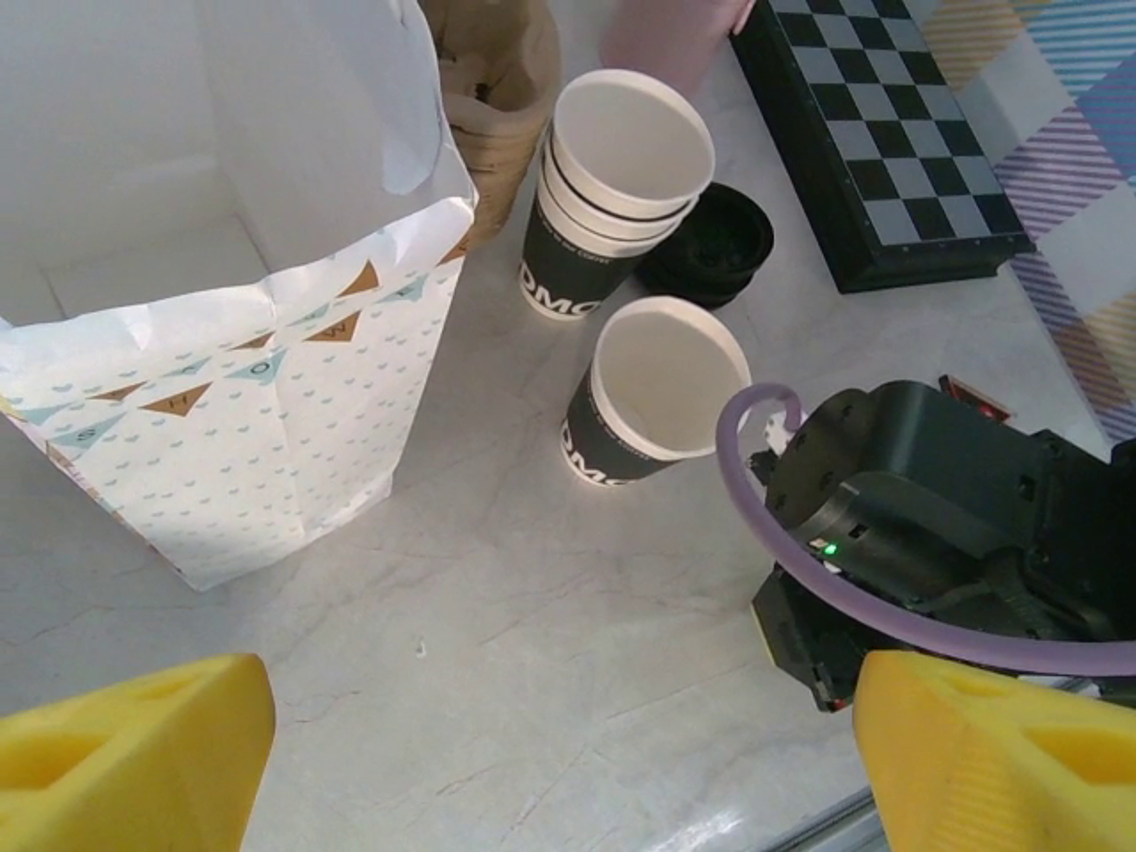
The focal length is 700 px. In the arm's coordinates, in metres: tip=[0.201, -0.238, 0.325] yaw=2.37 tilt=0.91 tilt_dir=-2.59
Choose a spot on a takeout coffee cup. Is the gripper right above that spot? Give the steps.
Takeout coffee cup: pixel (657, 382)
Going straight down, the gripper lands at: (380, 725)
Error right in the image ≈ 0.122 m
Error up in the image ≈ 0.169 m
Image right, in the arm's axes = (cos(yaw), sin(yaw)) = (cos(2.37), sin(2.37)) = (-0.717, 0.697)
Image up, in the arm's axes = (-sin(yaw), cos(yaw)) = (-0.697, -0.717)
Move = error right * image right + error up * image up = 0.122 * (-0.717, 0.697) + 0.169 * (-0.697, -0.717) = (-0.205, -0.036) m
New position = tip + move = (0.201, -0.238) + (-0.205, -0.036) = (-0.004, -0.274) m
Length of the move = sqrt((-0.205)^2 + (-0.036)^2) = 0.208 m
Lined up (within 0.02 m)? 0.208 >= 0.02, so no
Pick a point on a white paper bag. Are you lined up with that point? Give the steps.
White paper bag: pixel (231, 409)
Going straight down, the gripper lands at: (380, 725)
Error right in the image ≈ -0.064 m
Error up in the image ≈ 0.079 m
Image right, in the arm's axes = (cos(yaw), sin(yaw)) = (cos(2.37), sin(2.37)) = (-0.717, 0.697)
Image up, in the arm's axes = (-sin(yaw), cos(yaw)) = (-0.697, -0.717)
Move = error right * image right + error up * image up = -0.064 * (-0.717, 0.697) + 0.079 * (-0.697, -0.717) = (-0.009, -0.101) m
New position = tip + move = (0.201, -0.238) + (-0.009, -0.101) = (0.192, -0.339) m
Length of the move = sqrt((-0.009)^2 + (-0.101)^2) = 0.101 m
Lined up (within 0.02 m)? 0.101 >= 0.02, so no
